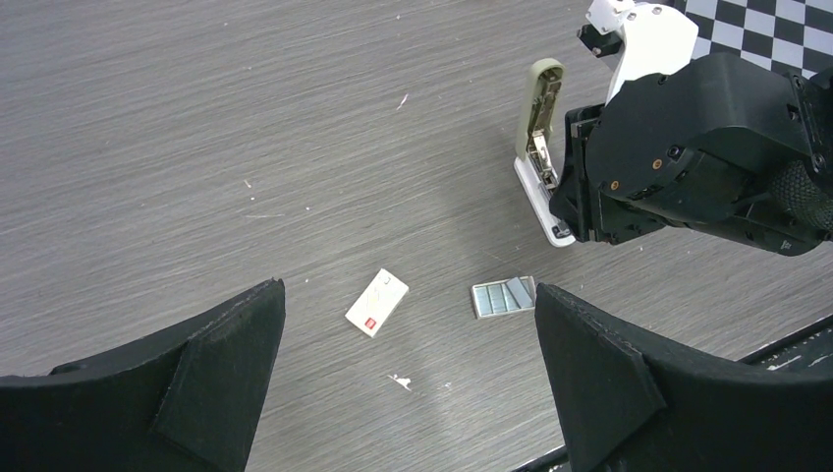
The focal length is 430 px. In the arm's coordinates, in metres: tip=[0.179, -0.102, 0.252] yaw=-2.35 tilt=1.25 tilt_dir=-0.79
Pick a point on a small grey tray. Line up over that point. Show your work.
Small grey tray: at (493, 299)
Going straight down, the gripper lands at: (397, 359)
Gap right in the image ~ 0.087 m
Gap up in the image ~ 0.054 m
Image right, in the arm's axes = (cos(yaw), sin(yaw)) = (cos(-2.35), sin(-2.35)) = (-0.703, -0.711)
Image up, in the arm's axes = (-sin(yaw), cos(yaw)) = (0.711, -0.703)
Move = gap right * image right + gap up * image up = 0.087 * (-0.703, -0.711) + 0.054 * (0.711, -0.703) = (-0.023, -0.100) m
Goal = tip + move = (0.179, -0.102) + (-0.023, -0.100) = (0.156, -0.202) m
Length of the move = sqrt((-0.023)**2 + (-0.100)**2) = 0.103 m
Lined up before the move (within 0.02 m)? 0.103 >= 0.02, so no
